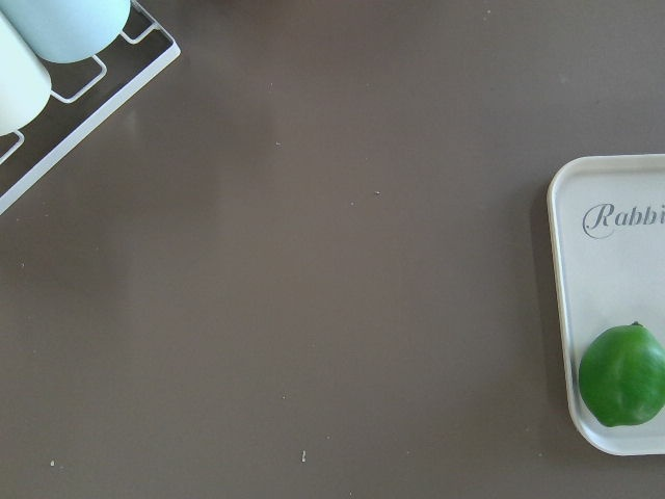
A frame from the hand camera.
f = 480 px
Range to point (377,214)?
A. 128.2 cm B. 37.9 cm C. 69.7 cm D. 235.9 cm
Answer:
B
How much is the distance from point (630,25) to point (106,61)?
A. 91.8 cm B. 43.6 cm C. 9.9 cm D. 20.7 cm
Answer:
B
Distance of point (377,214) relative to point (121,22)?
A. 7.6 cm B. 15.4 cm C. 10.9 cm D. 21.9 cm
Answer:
D
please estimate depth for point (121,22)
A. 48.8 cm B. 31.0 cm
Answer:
B
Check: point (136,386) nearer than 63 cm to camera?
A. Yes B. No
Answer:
A
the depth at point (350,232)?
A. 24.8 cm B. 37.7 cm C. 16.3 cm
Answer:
B
